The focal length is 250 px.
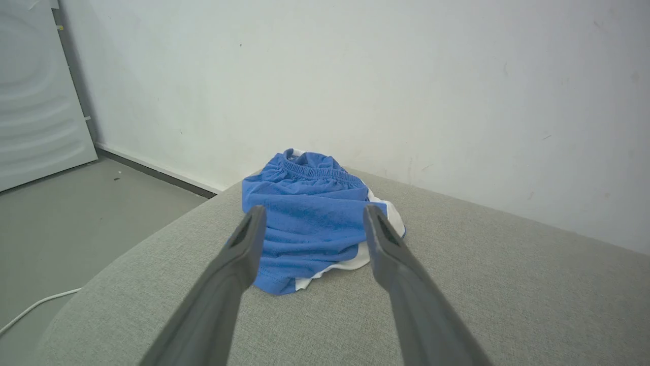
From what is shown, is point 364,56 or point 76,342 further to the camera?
point 364,56

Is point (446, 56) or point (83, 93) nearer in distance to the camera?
point (446, 56)

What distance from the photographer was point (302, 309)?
9.18 inches

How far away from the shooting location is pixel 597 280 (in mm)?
280

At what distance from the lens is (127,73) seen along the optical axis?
0.939 m

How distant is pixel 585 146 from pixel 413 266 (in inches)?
24.05

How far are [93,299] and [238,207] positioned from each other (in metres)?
0.185

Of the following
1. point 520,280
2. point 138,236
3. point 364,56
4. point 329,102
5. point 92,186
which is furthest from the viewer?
point 92,186

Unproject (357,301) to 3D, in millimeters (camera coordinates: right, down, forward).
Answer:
(34, 118, 240)

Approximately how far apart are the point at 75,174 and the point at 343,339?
151.1 cm

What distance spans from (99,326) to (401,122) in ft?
1.954

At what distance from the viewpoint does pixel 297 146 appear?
29.00 inches

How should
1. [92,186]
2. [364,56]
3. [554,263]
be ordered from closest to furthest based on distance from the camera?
[554,263] < [364,56] < [92,186]

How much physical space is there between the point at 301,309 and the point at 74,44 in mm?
1487

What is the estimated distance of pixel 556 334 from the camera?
21.7cm

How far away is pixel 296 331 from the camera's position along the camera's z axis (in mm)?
217

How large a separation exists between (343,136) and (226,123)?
409 millimetres

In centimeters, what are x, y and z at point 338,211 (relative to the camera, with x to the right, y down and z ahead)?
(1.8, 3.7, 27.9)

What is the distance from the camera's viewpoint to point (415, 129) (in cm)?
57.7

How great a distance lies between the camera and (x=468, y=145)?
54.2cm

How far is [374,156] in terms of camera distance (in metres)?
0.649

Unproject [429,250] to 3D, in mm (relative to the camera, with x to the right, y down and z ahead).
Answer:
(130, 88, 303)
